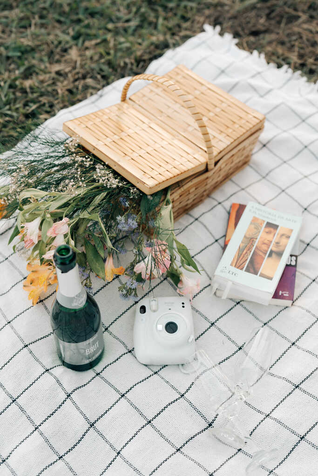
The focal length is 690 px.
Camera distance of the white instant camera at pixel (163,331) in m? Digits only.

1.23

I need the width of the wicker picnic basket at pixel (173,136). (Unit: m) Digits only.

0.39

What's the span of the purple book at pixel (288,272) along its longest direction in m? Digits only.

0.22

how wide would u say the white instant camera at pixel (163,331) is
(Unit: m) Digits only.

0.11

